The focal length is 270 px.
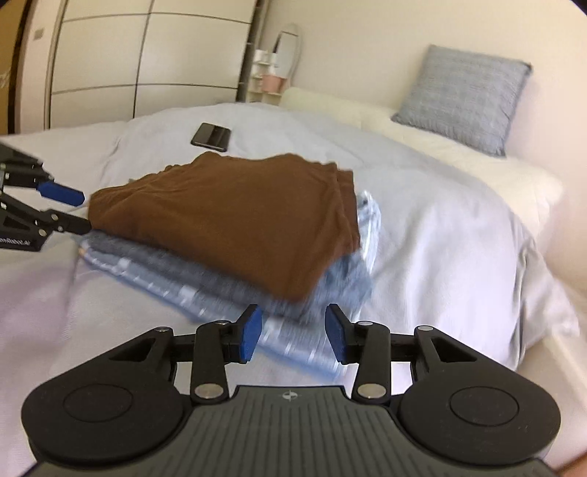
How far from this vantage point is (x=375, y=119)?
89.8 centimetres

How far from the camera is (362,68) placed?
42.58 inches

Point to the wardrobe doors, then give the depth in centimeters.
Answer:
[146, 62], 151.4 centimeters

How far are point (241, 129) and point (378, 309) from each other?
0.548 m

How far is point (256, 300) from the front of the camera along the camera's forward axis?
194mm

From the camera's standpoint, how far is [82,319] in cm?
17.1

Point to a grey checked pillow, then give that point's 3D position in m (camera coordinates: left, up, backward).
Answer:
(466,97), at (-0.531, 0.473, -0.620)

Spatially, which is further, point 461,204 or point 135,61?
point 135,61

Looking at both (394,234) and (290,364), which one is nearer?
(290,364)

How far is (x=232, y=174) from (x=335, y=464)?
289 mm

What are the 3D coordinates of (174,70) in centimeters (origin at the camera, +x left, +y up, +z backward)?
(94.5, 142.8, -166.3)

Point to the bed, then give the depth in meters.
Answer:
[440,228], 0.336 meters

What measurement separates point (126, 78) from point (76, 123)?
53.0cm

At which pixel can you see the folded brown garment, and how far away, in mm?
(234, 220), 222 mm

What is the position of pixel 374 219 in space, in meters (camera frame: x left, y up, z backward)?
(-0.094, 0.038, -0.309)

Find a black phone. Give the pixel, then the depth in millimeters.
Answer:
[210,137], 536 millimeters

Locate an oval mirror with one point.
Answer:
(285, 48)

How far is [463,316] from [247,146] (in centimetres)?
49.9

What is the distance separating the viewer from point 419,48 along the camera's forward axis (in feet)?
2.654

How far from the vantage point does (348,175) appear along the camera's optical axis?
0.308m

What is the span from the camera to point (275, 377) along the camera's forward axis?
173 millimetres

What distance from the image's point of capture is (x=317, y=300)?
203 mm

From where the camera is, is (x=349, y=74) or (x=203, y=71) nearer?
(x=349, y=74)
